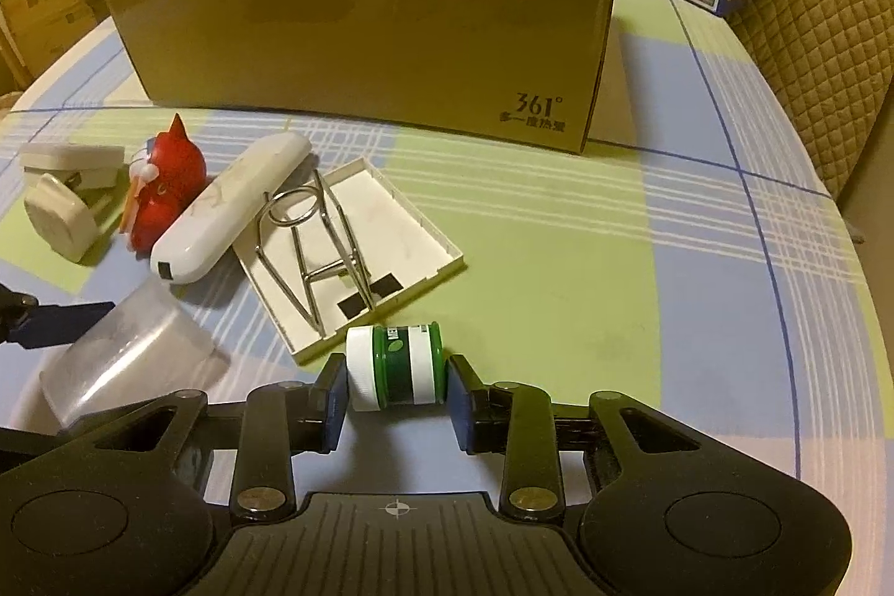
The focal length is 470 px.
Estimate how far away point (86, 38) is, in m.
0.47
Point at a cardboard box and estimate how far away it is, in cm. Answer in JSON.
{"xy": [444, 0], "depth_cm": 19.9}
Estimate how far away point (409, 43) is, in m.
0.23
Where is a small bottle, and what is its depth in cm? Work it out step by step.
Pixel: (392, 363)
Edge pixels: (392, 326), (399, 404)
Span in pixels = sqrt((399 - 392)^2 + (404 - 326)^2) = 78 px
Physical span: about 2.4 cm
Distance from the camera = focal length * physical span / span in pixels = 470 * 2.4 / 78 = 14.5 cm
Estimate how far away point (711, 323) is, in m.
0.17
